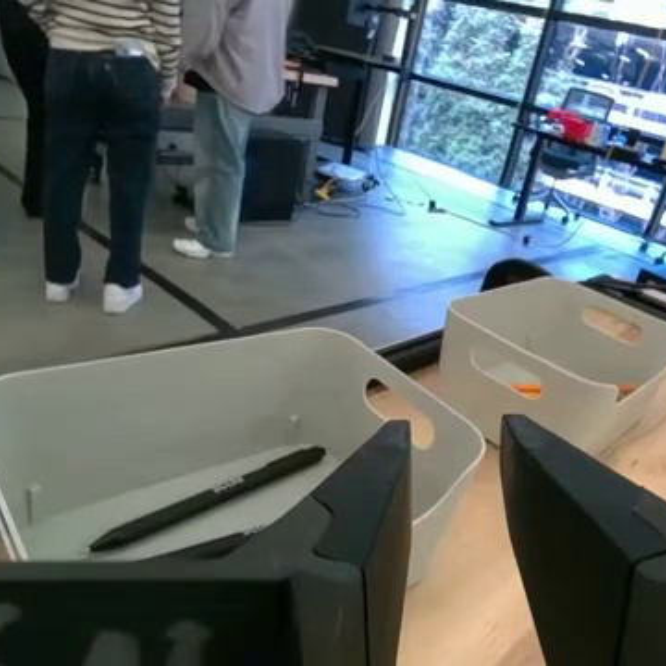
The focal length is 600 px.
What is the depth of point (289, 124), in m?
3.607
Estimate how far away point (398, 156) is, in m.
5.416
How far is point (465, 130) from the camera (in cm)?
503.2
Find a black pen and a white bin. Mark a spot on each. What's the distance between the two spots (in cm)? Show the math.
Black pen: pixel (304, 459), depth ≈ 35.9 cm
White bin: pixel (563, 350), depth ≈ 57.8 cm
Difference in the image plane ≈ 22.4 cm
Depth difference = 57.8 - 35.9 = 21.9 cm
Distance = √(difference in the image plane² + depth difference²) = √(22.4² + 21.9²) = 31.3 cm
